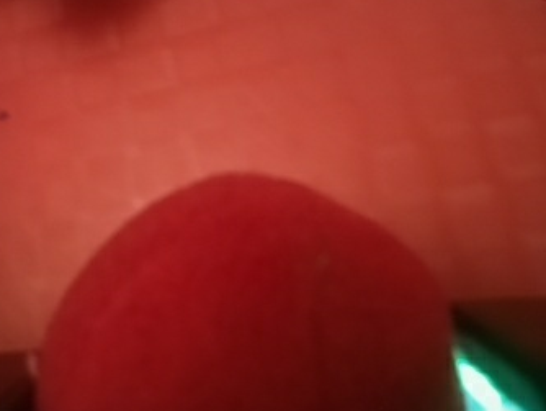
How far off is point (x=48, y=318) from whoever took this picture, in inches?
about 3.0 inches
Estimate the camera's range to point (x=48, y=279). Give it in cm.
about 7.8 centimeters
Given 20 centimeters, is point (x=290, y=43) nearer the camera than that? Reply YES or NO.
YES
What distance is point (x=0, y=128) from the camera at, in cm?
about 8.3 centimeters
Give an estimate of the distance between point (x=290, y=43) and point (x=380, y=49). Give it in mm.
about 14 millimeters
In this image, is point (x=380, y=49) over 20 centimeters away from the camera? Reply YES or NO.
NO
